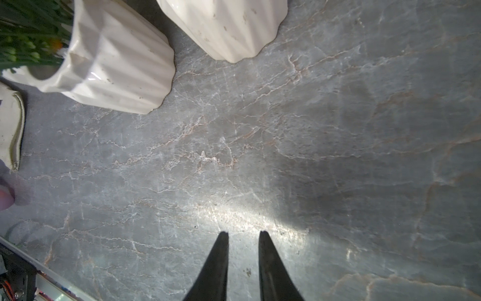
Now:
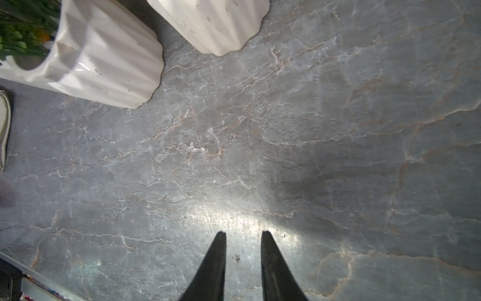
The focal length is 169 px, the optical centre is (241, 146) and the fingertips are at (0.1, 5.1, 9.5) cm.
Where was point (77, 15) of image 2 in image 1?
[89, 25]
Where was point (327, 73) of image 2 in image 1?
[348, 84]
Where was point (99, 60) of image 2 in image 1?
[111, 69]
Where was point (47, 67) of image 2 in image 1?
[60, 77]
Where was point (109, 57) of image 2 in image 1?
[121, 65]
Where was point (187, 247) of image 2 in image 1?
[197, 257]
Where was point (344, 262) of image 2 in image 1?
[362, 284]
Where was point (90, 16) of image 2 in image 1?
[102, 25]
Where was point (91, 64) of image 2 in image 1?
[103, 73]
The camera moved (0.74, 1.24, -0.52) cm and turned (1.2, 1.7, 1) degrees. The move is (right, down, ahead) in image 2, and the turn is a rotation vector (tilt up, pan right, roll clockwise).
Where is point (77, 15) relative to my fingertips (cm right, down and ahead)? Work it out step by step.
Same point in image 1: (89, 25)
Lens distortion: small, but non-square pixels can throw off triangulation
Depth: about 11.4 cm
Right of the camera: about -11.2 cm
Down from the camera: about -8.2 cm
From the fingertips = (right, down, depth) - fingertips = (-11.2, -8.2, 11.4) - (0.1, 5.1, 9.5) = (-11.3, -13.3, 1.9) cm
Between the fingers? no
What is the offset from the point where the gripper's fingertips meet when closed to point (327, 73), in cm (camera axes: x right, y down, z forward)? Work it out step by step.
Same point in image 1: (348, 84)
Lens distortion: small, but non-square pixels can throw off triangulation
Depth: about 13.3 cm
Right of the camera: about 6.7 cm
Down from the camera: about -5.3 cm
From the fingertips = (right, down, depth) - fingertips = (6.7, -5.3, 13.3) - (0.1, 5.1, 9.5) = (6.6, -10.4, 3.8) cm
Between the fingers? no
